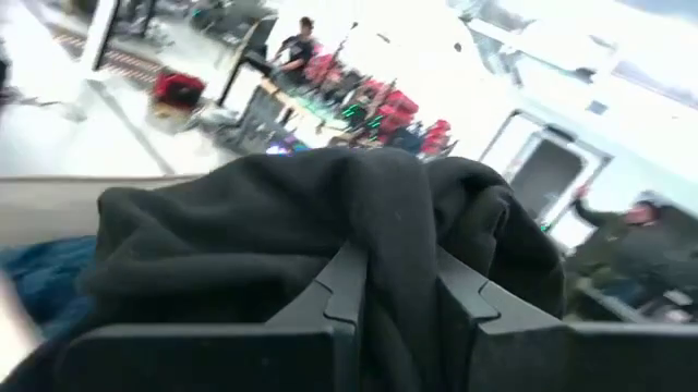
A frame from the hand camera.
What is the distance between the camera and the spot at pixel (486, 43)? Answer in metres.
~3.66 meters
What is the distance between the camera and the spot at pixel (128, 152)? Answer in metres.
~2.46 meters
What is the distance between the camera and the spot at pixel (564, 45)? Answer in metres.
~3.22 meters
